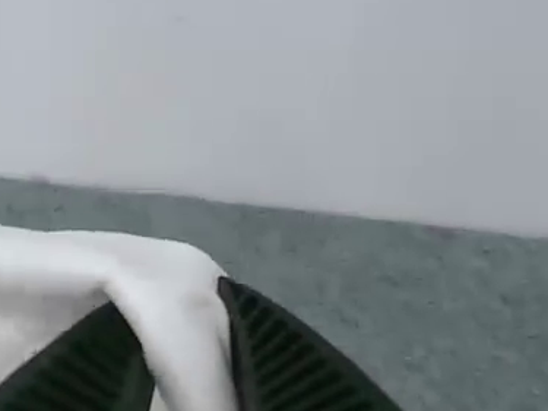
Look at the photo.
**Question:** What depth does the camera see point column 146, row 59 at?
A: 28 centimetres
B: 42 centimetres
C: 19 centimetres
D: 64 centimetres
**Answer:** B: 42 centimetres

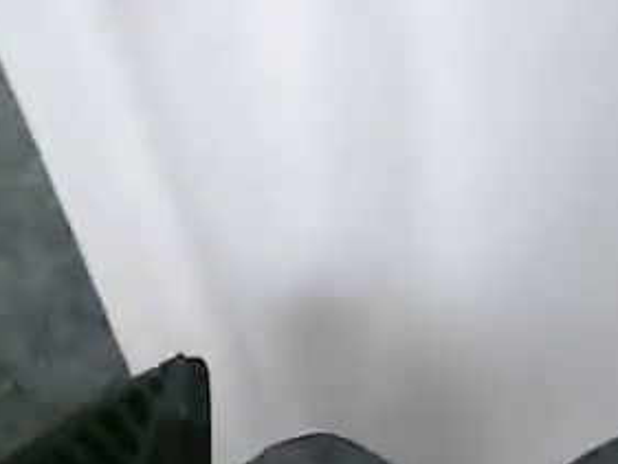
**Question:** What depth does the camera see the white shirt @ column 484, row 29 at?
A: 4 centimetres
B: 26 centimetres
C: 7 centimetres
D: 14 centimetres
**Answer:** D: 14 centimetres

